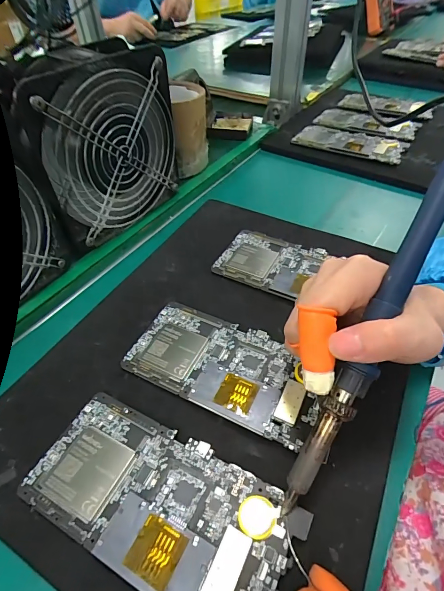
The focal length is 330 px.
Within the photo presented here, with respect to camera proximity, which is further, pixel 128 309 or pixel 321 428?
pixel 128 309

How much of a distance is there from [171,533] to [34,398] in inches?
5.28

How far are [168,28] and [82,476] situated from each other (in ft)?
4.49

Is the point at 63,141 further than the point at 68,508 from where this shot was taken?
Yes

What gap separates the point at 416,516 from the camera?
0.31 m

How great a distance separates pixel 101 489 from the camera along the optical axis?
0.626 feet

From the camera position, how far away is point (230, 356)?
0.25 m

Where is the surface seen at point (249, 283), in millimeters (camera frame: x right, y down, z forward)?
(25, -11, 306)

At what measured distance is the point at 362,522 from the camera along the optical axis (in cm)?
18.8

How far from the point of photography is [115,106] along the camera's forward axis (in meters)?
0.29

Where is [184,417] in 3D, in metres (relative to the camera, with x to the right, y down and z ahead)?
(-0.026, 0.082, 0.225)

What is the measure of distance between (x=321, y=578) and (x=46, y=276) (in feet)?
0.96

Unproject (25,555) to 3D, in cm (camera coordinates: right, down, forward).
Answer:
(-10.6, 14.0, 17.9)

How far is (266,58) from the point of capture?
843 mm

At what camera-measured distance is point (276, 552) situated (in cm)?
17.2

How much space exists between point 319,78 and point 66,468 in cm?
80.8

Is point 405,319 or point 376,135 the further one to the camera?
point 376,135

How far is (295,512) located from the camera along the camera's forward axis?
18.2 centimetres

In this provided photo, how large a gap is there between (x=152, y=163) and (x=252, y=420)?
0.878 feet

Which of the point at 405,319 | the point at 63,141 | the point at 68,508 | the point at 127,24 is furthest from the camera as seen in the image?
the point at 127,24

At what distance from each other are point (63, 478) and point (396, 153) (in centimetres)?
51.6

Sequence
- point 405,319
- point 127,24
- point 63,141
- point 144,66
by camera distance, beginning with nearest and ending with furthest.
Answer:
point 405,319 → point 63,141 → point 144,66 → point 127,24

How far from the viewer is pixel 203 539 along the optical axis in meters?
0.17
